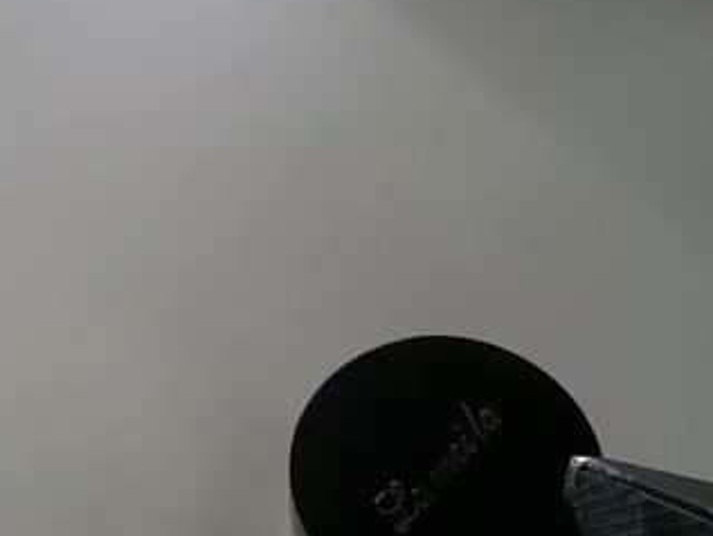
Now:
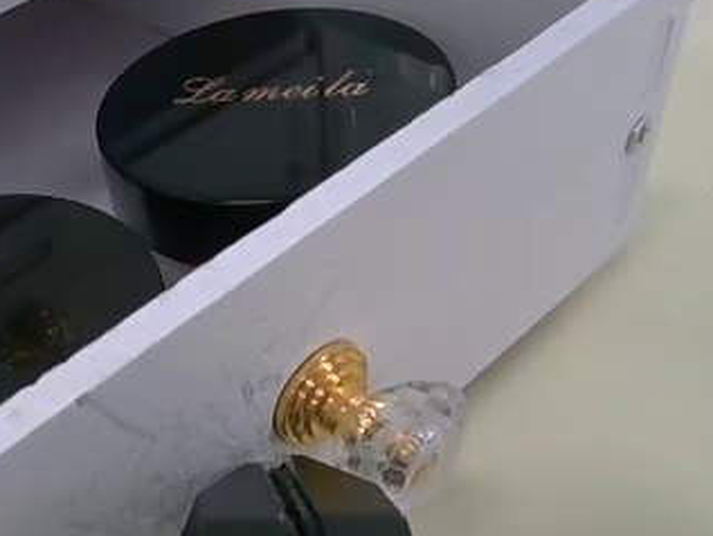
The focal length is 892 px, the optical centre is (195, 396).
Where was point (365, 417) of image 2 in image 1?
out of view
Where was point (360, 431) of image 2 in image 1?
out of view
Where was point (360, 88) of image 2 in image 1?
out of view
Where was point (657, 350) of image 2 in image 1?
out of view
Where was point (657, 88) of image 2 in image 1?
out of view
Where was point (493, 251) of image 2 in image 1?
out of view
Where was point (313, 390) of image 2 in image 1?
out of view
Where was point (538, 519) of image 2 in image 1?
out of view
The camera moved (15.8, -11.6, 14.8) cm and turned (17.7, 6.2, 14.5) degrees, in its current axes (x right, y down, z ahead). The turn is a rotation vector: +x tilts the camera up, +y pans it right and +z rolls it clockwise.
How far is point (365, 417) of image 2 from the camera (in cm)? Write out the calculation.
Match in image 1: out of view, so can't triangulate
Depth by eye: about 9.5 cm
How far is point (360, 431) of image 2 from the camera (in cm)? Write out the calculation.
Match in image 1: out of view, so can't triangulate
Depth by eye: about 9.5 cm
